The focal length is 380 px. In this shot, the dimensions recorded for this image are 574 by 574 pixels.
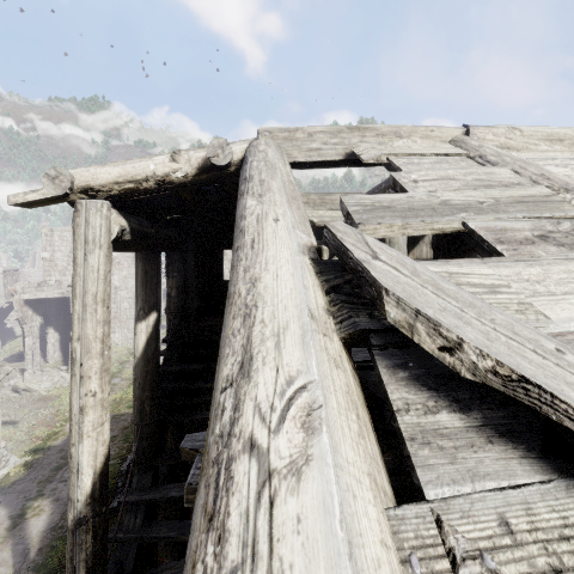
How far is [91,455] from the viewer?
4756 mm

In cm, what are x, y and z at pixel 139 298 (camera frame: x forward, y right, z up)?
(696, -255, -18)

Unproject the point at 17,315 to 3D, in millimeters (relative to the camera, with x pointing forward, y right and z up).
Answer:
(28556, -18713, -1855)

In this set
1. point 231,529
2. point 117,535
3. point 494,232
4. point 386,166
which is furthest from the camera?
point 117,535

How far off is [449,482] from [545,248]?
6.22 feet

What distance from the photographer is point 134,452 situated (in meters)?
6.71

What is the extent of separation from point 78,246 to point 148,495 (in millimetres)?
4410

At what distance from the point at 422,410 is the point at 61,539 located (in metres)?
16.9

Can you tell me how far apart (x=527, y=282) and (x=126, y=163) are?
448 cm

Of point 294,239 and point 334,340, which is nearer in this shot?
point 334,340

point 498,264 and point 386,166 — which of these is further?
point 386,166

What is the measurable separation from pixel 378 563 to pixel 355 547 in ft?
0.20

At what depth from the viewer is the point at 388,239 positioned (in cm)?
712

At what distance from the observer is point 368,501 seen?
36.8 inches

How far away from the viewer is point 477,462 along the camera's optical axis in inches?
41.7

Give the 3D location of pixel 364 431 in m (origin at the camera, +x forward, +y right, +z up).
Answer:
(1.18, 0.24, -0.44)

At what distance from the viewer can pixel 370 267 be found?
5.07ft

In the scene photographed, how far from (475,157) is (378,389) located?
2.81 m

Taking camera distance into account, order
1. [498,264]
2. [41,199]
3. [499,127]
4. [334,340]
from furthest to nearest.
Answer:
[41,199]
[499,127]
[498,264]
[334,340]

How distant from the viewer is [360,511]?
35.1 inches

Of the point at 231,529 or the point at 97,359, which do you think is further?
the point at 97,359

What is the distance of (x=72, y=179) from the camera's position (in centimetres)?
455

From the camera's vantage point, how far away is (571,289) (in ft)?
5.95
